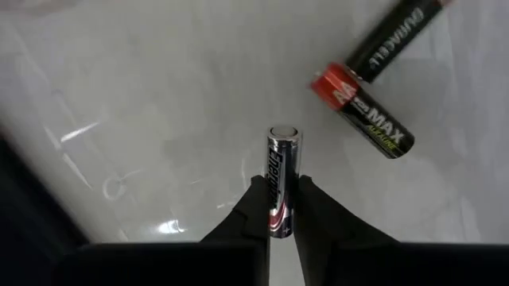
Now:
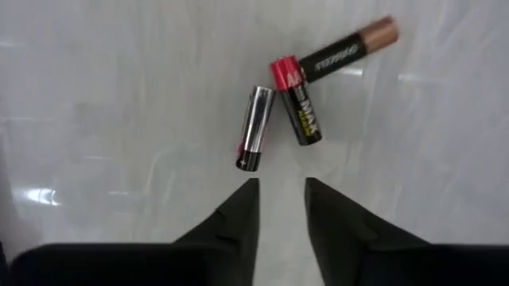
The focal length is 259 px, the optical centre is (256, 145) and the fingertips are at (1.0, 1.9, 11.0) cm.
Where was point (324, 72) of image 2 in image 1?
[386, 61]
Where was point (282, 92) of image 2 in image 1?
[339, 111]
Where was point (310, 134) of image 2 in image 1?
[395, 145]
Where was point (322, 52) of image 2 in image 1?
[371, 40]
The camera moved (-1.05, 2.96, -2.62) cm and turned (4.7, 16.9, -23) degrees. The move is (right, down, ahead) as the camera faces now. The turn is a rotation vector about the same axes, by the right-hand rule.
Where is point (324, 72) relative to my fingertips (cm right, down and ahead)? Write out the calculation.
Same point in image 1: (386, 61)
Lens distortion: small
Without the rotation = (386, 61) rotated by (-4.7, -16.9, 23) degrees = (316, 127)
Shift in y = 127 - 72 = 55 px
Pixels from centre = 127 - 145 = -18 px
Depth = (focal length · move down - pixels from centre · move ahead) / shift = (259 · 2.96 - (-18) · (-2.62)) / 55 = (766.64 - 47.16) / 55 = 719.48 / 55 = 13.1 cm
Right of the camera = (x - centre x) · depth / focal length = (324 - 256) · 13.1 / 259 = 3.4 cm
Down from the camera = (y - centre y) · depth / focal length = (72 - 145) · 13.1 / 259 = -3.7 cm
From the fingertips = (right, down, depth) - fingertips = (3.4, -3.7, 13.1) - (1.0, 1.9, 11.0) = (2.4, -5.6, 2.1) cm
Between the fingers? no
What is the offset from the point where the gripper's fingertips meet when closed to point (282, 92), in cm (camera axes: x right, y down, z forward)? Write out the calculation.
Same point in image 1: (339, 111)
Lens distortion: small
Without the rotation = (339, 111) rotated by (-4.7, -16.9, 23) degrees = (264, 152)
Shift in y = 152 - 92 = 60 px
Pixels from centre = 152 - 145 = 7 px
Depth = (focal length · move down - pixels from centre · move ahead) / shift = (259 · 2.96 - 7 · (-2.62)) / 60 = (766.64 - (-18.34)) / 60 = 784.98 / 60 = 13.1 cm
Right of the camera = (x - centre x) · depth / focal length = (282 - 256) · 13.1 / 259 = 1.3 cm
Down from the camera = (y - centre y) · depth / focal length = (92 - 145) · 13.1 / 259 = -2.7 cm
From the fingertips = (right, down, depth) - fingertips = (1.3, -2.7, 13.1) - (1.0, 1.9, 11.0) = (0.3, -4.6, 2.1) cm
Between the fingers? no
